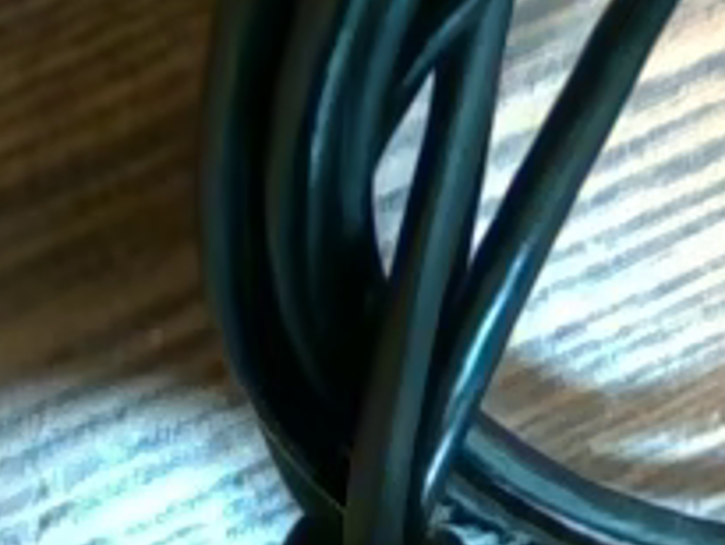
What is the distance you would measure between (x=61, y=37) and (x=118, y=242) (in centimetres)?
1.9

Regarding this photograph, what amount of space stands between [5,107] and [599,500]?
66mm

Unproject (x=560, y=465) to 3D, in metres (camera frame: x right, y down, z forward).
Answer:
(0.019, 0.019, 0.113)

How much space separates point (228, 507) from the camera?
0.386 feet

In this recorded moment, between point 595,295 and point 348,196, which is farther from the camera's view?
point 595,295

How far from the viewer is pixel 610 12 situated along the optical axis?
0.10 metres

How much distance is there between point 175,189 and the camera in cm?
10.4

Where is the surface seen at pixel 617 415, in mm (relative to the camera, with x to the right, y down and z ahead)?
(28, 15, 125)

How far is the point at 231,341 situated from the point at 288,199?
1.4 centimetres

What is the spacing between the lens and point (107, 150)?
0.10 meters

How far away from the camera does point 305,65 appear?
80 mm

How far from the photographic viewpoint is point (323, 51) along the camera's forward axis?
7.9 centimetres

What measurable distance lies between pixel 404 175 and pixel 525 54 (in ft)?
0.06

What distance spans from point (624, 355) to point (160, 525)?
0.05 m

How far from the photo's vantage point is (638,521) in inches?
4.53

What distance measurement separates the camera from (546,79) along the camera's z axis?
0.11 metres

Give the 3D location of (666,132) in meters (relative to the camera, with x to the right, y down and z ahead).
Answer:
(0.031, -0.014, 0.114)

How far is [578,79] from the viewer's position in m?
0.09

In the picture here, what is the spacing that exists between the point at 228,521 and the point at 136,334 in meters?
0.02
